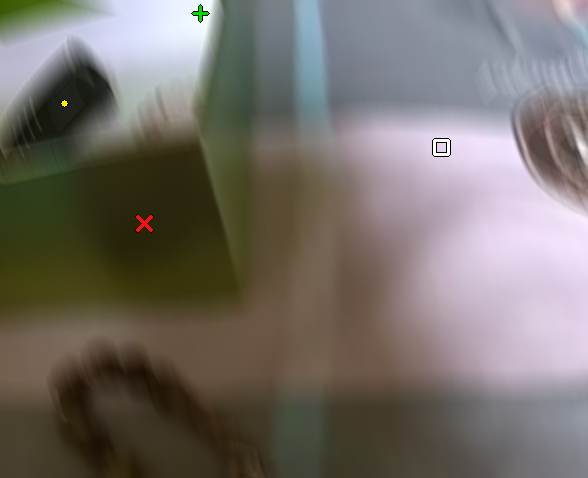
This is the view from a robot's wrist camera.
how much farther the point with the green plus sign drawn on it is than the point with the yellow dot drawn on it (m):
0.053
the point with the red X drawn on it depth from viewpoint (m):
0.149
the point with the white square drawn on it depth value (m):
0.229
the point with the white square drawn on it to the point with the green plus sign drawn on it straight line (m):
0.163
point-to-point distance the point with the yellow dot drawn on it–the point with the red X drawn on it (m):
0.135
